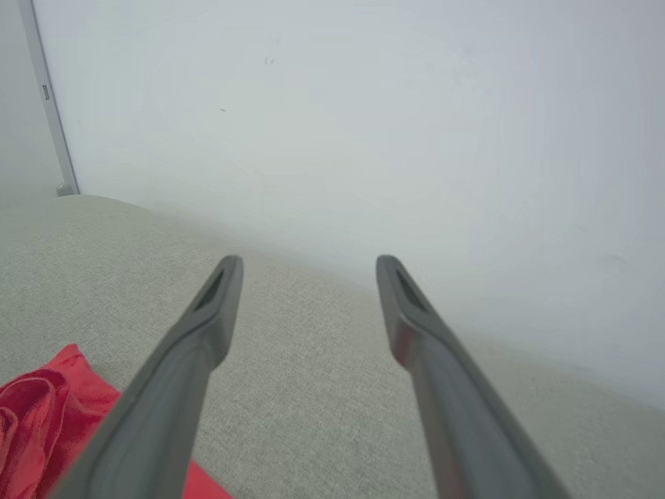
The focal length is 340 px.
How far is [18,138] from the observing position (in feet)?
2.651

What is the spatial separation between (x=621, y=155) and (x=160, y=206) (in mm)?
884

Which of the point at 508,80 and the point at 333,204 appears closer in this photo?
the point at 508,80

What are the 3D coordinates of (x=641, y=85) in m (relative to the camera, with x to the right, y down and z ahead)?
(0.342, -0.181, 0.379)

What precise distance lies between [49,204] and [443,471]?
0.743m

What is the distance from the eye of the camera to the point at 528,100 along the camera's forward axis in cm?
43.0

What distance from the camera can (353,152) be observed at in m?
0.552

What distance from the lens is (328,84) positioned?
1.731 ft

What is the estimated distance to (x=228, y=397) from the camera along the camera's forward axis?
268 millimetres

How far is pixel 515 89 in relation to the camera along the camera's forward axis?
43.2cm

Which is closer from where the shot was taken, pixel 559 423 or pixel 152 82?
pixel 559 423

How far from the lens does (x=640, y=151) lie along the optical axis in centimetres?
40.2

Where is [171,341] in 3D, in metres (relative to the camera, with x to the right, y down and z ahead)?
(-0.036, 0.020, 0.073)

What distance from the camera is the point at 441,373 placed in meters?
0.072

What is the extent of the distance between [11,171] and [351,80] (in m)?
0.948

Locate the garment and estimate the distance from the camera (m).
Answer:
[39, 423], 0.179 m

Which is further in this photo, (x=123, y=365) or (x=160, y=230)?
(x=160, y=230)

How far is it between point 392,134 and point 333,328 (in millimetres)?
312
